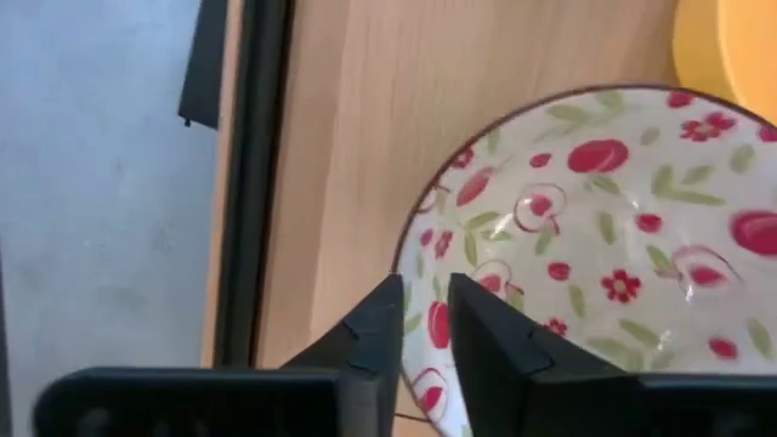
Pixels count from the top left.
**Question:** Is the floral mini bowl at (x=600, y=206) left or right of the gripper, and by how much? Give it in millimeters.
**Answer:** Right: 62 mm

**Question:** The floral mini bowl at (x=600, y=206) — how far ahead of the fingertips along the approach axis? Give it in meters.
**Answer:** 0.03 m

